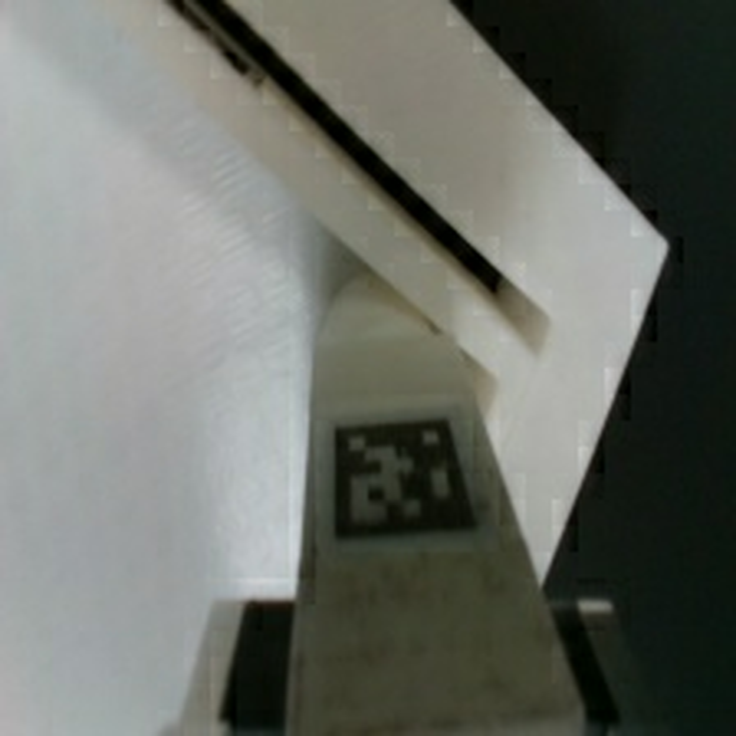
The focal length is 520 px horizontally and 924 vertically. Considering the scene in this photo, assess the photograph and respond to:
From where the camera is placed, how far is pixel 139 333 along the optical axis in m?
0.126

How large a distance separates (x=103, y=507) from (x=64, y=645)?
2.7 cm

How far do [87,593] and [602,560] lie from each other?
14.7 centimetres

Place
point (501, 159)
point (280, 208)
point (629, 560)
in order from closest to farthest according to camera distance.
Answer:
point (501, 159) → point (280, 208) → point (629, 560)

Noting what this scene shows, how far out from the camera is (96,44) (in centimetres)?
11.2

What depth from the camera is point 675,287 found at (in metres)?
0.143

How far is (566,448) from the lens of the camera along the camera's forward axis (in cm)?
11.7

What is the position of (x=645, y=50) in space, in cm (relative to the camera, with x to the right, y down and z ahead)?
(6.7, -4.3, 12.9)

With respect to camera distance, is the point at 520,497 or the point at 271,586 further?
the point at 271,586

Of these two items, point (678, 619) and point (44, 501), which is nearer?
point (44, 501)

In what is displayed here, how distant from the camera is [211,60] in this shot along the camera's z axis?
92 millimetres

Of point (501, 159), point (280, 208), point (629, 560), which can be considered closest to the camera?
point (501, 159)

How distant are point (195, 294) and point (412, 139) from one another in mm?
59

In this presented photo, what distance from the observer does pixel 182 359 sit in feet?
0.421

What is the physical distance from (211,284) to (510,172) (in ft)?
0.232

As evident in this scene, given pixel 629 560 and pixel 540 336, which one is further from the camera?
pixel 629 560

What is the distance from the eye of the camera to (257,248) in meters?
0.125

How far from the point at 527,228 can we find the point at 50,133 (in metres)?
0.104

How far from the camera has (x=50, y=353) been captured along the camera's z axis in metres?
0.124

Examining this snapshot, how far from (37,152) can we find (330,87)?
0.069 meters

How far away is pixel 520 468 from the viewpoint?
0.117 metres

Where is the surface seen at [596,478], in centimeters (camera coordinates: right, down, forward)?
(6.5, 1.9, 15.2)

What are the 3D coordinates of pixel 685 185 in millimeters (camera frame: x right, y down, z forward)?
(82, -26, 137)
